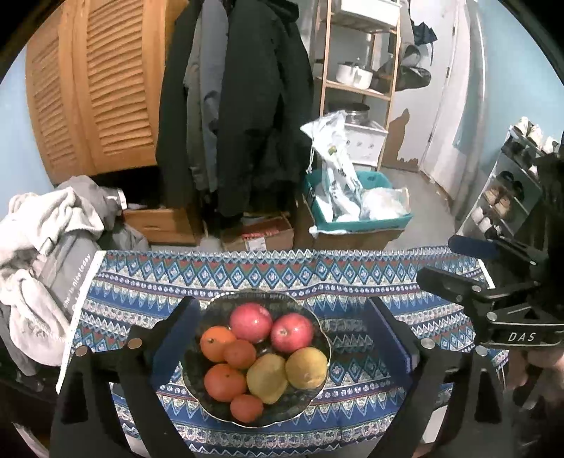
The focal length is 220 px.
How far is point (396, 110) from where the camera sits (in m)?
1.316

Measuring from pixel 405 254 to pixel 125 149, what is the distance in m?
0.926

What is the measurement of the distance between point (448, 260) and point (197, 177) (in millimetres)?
785

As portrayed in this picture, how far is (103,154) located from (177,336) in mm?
840

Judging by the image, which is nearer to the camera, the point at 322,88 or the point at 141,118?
the point at 141,118

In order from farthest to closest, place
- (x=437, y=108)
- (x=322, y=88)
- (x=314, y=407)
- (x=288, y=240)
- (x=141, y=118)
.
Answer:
(x=437, y=108), (x=288, y=240), (x=322, y=88), (x=141, y=118), (x=314, y=407)

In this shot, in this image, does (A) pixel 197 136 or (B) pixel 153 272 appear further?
(A) pixel 197 136

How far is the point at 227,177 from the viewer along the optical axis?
553mm

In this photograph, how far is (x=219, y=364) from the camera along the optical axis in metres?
0.299

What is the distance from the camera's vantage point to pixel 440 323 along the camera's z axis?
14.88 inches

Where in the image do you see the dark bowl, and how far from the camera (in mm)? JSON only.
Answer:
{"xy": [319, 329], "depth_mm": 324}

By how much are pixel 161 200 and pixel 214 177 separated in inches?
16.02

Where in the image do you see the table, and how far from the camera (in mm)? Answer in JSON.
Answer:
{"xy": [353, 275], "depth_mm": 447}

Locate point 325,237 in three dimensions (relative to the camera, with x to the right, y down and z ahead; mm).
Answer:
(135, 0, 641)

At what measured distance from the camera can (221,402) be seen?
24.9 centimetres

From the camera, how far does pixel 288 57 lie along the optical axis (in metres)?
0.446

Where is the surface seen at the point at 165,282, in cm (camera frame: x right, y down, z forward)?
(-24.7, 9.6, 40.8)

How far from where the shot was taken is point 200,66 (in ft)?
1.254

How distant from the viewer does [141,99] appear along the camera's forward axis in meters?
0.454
